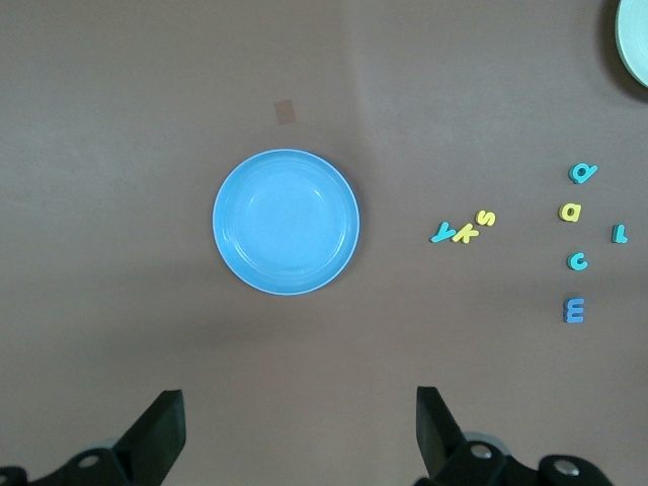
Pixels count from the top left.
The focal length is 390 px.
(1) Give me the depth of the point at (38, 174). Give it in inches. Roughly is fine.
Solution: 21 inches
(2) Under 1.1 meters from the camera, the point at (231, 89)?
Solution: yes
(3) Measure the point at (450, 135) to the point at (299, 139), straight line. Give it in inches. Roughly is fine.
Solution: 8 inches
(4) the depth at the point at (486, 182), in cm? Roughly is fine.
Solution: 54 centimeters
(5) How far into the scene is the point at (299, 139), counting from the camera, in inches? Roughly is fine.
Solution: 21 inches
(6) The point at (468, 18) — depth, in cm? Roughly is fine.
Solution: 50 centimeters
